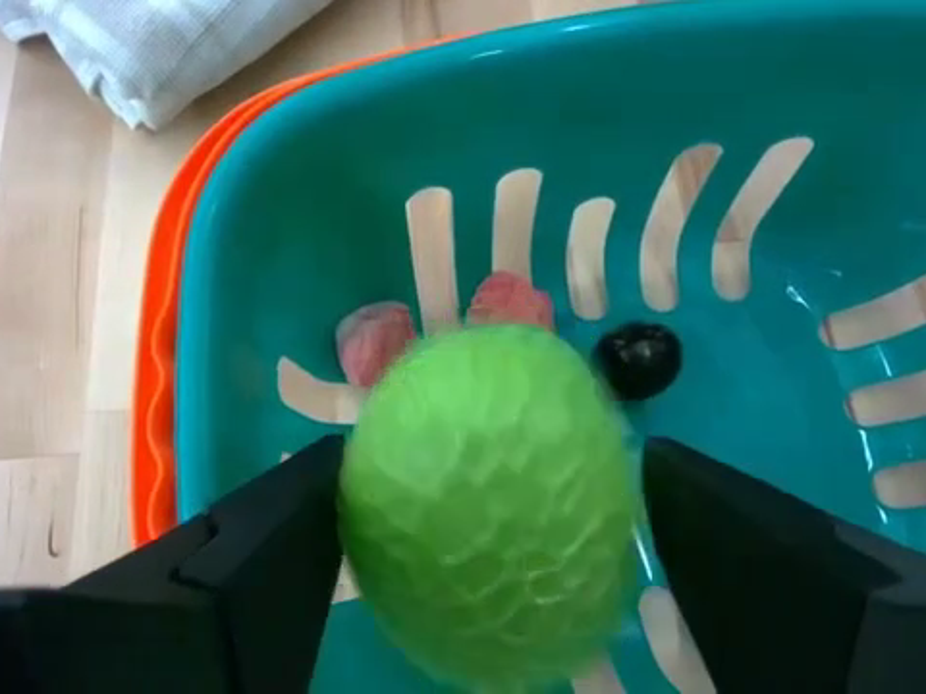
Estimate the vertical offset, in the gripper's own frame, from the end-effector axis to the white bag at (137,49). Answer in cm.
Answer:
Up 8.2 cm
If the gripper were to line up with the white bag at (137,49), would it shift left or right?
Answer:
Left
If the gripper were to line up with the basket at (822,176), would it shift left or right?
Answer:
Right
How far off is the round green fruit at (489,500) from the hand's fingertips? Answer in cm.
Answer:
3.4 cm
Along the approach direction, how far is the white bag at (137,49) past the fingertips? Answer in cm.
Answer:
14.6 cm
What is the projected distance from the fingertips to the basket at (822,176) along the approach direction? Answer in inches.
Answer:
3.8 in
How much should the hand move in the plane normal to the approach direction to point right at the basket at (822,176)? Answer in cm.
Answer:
Right 10.4 cm, up 4.2 cm
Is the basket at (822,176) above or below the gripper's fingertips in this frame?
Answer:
Above
